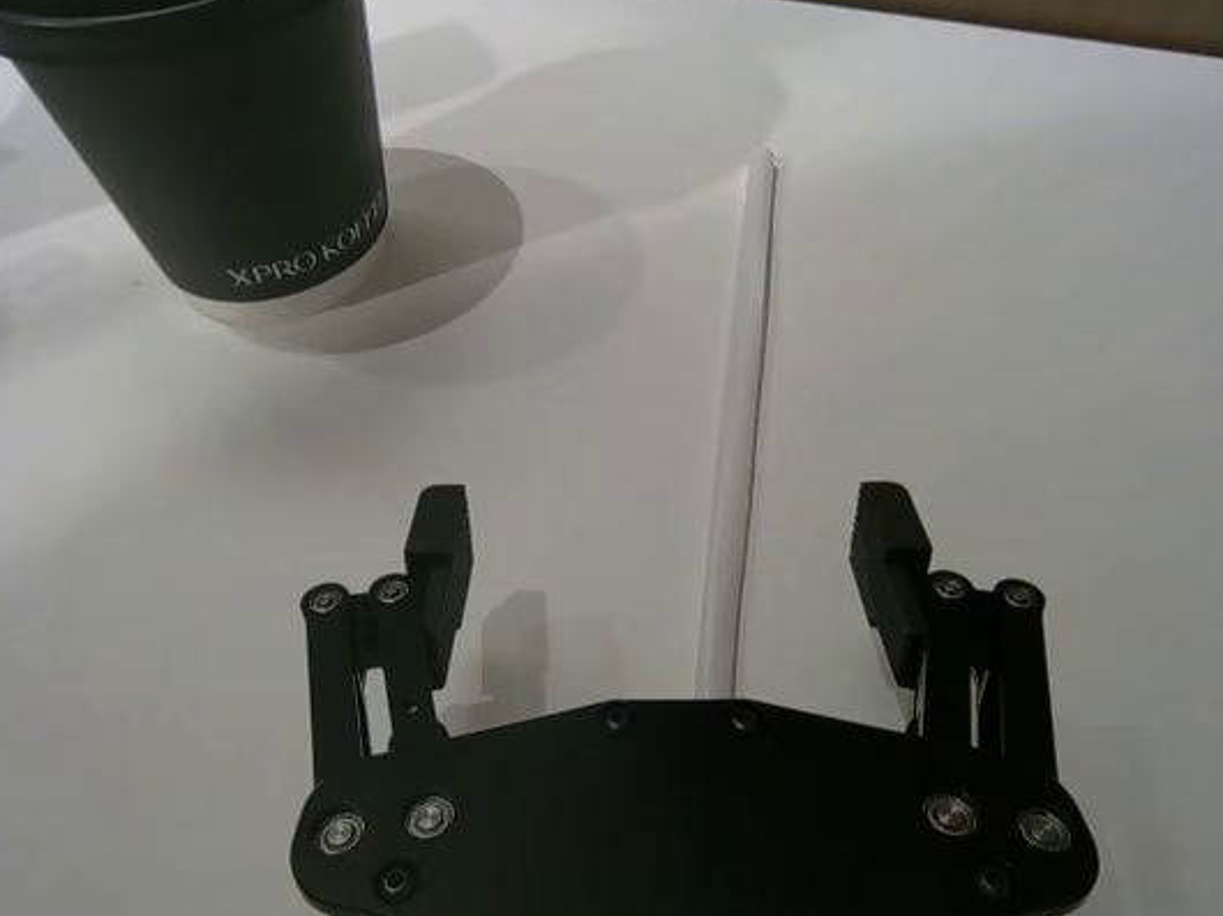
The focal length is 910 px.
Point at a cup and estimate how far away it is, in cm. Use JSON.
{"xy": [185, 65], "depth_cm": 18.1}
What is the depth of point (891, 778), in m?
0.109
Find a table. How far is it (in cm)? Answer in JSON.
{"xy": [1064, 185], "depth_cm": 28.0}
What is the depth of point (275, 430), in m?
0.226
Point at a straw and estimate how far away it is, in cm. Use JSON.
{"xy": [748, 368], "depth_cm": 23.5}
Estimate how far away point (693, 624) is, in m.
0.190
